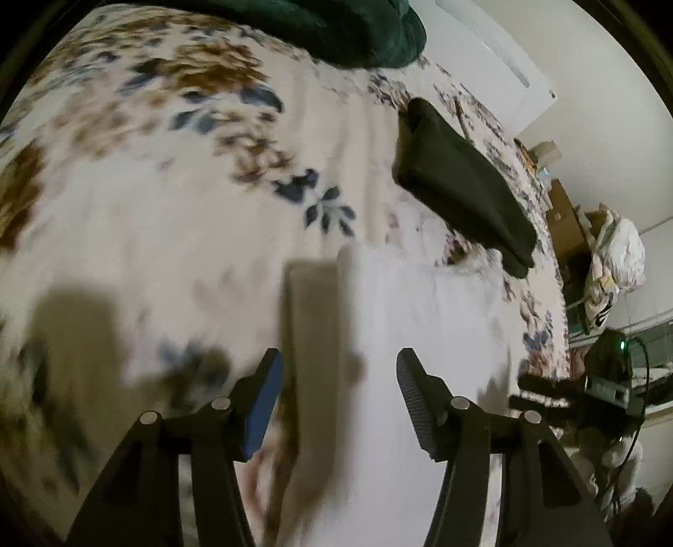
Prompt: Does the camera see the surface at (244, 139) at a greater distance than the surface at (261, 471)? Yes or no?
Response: yes

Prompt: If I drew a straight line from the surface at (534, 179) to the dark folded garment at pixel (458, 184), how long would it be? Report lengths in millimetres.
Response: about 1342 mm

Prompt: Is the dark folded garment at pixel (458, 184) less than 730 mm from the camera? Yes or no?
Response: yes

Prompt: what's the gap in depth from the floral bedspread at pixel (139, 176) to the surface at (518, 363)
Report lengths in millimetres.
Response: about 172 mm

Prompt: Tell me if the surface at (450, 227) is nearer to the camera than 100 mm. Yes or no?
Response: no

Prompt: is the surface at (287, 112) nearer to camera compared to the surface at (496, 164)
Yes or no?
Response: yes

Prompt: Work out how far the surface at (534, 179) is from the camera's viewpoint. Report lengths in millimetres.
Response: about 1076 mm

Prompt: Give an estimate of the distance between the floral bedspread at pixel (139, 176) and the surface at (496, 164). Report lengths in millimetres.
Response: about 786 mm

